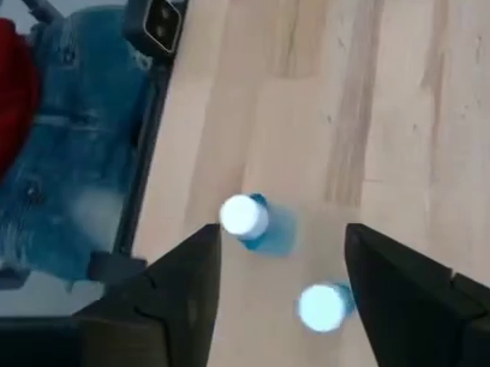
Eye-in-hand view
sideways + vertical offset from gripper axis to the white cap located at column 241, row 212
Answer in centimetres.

1.3 cm to the left, then 4.3 cm down.

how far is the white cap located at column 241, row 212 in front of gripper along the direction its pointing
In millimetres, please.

About 103 mm.

